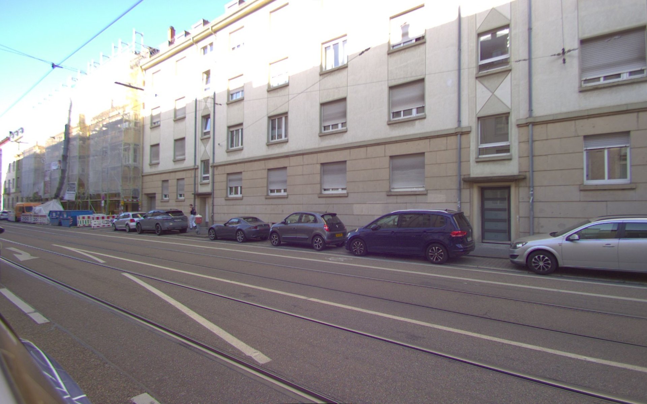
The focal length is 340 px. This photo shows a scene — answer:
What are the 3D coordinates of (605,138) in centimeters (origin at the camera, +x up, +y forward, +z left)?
(200, 1108, -946)

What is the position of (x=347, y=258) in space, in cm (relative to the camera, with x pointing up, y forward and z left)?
(-187, 1112, -97)

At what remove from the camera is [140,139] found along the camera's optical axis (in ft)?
102

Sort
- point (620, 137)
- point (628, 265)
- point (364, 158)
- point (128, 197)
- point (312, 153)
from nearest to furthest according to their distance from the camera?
point (628, 265), point (620, 137), point (364, 158), point (312, 153), point (128, 197)

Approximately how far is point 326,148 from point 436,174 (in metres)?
6.04

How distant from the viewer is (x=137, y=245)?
14728 mm

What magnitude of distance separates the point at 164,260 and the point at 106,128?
2833 centimetres

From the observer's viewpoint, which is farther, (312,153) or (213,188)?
(213,188)

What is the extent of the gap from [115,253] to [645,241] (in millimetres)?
15055

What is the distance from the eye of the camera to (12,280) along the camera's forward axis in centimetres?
703

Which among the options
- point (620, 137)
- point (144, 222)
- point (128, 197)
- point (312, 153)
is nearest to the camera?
point (620, 137)

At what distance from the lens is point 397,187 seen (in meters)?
15.6

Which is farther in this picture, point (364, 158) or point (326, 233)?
point (364, 158)

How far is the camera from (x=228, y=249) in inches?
527

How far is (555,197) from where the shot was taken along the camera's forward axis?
38.4ft

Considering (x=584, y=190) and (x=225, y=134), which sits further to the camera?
(x=225, y=134)

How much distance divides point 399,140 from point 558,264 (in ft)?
27.3

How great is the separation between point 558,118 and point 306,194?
1167 cm

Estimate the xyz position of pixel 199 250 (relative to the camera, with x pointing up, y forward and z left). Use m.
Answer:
(-1.83, 12.61, 4.46)

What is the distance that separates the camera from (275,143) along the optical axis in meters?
20.4

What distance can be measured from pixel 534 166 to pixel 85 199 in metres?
45.3

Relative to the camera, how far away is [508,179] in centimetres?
1266

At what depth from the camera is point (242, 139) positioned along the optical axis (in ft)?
73.1
